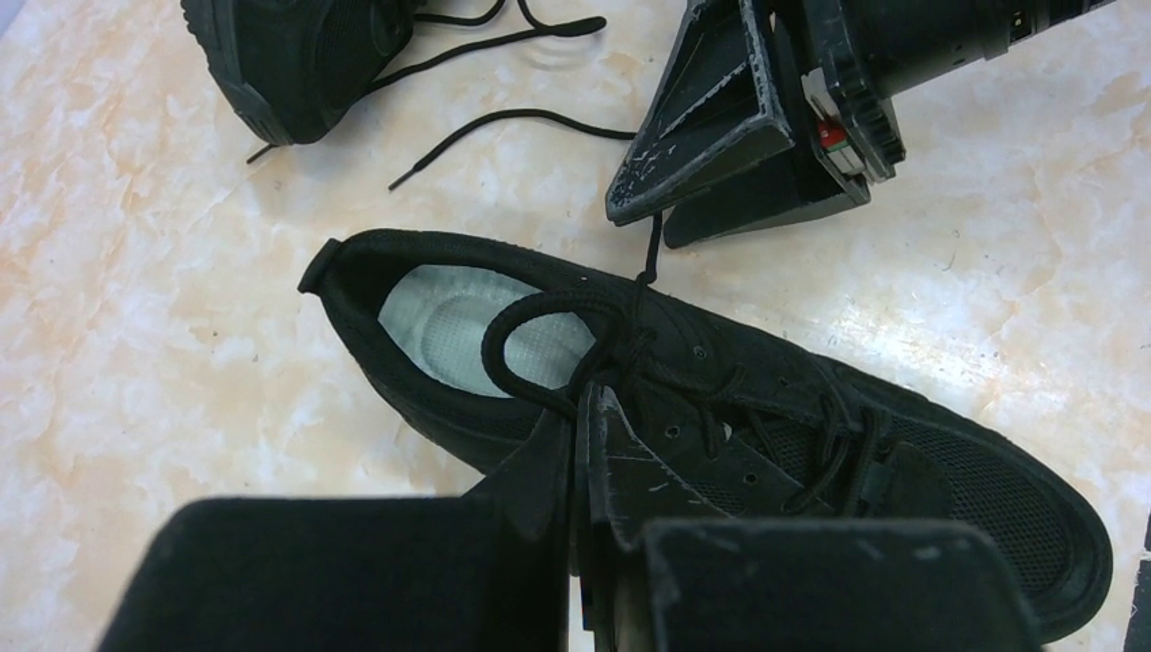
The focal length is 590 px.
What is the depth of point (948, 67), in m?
0.192
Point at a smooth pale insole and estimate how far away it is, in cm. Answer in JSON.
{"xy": [445, 302], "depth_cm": 20.7}
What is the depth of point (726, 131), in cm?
20.2
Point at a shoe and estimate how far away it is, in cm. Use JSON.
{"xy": [821, 428], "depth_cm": 18.0}
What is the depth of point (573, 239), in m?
0.296
